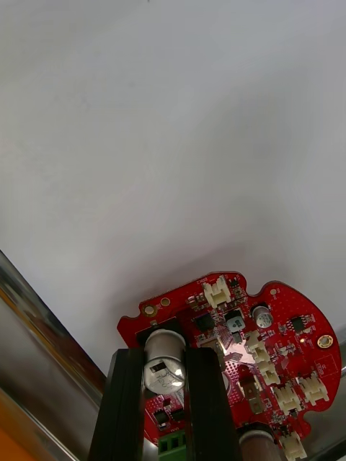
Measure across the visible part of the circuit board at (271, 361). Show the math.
Real span: about 8.9 cm
Endpoints: (174, 289), (329, 405)
Span in pixels = sqrt((329 - 174)^2 + (405 - 289)^2) = 194 px
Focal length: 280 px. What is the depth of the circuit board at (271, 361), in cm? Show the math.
Depth = focal length * real span / span in pixels = 280 * 8.9 / 194 = 12.8 cm
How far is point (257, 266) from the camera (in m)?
0.135
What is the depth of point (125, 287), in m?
0.127
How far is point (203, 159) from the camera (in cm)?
11.9
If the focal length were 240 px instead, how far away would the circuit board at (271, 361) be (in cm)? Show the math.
Depth = focal length * real span / span in pixels = 240 * 8.9 / 194 = 11.0 cm
